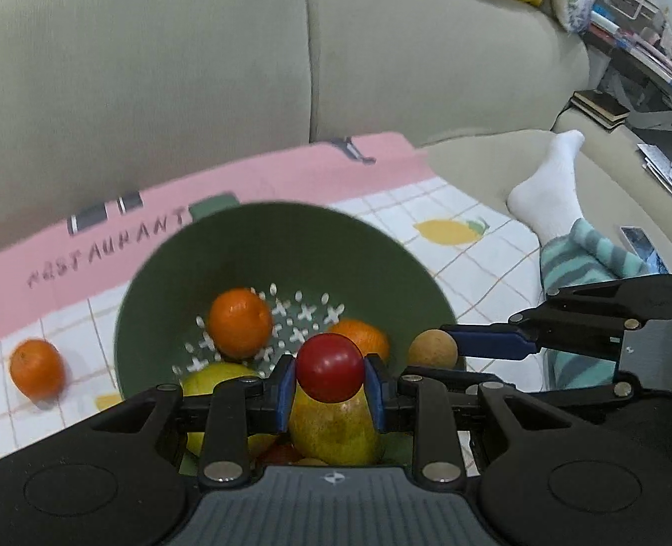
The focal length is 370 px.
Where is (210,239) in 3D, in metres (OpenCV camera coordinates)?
(-0.081, -0.022, 0.230)

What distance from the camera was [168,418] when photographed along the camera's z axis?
7.8cm

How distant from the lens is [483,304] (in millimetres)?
317

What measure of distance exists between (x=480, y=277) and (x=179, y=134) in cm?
33.7

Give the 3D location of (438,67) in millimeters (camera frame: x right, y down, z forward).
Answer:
(158, -319, 498)

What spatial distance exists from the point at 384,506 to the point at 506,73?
76.0 centimetres

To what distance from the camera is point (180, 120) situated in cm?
34.1

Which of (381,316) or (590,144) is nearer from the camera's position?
(381,316)

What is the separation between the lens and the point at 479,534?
0.147ft

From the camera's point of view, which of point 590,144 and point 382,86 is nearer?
point 382,86

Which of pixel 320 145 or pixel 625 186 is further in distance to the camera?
pixel 625 186

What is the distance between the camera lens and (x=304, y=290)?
0.291m

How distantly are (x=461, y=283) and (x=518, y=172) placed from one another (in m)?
0.344

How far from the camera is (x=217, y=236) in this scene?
9.18 inches

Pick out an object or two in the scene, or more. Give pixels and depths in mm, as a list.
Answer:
- red fruit [330, 365]: 136 mm

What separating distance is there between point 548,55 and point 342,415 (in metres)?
0.880

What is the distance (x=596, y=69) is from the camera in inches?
32.97

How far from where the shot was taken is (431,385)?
99mm
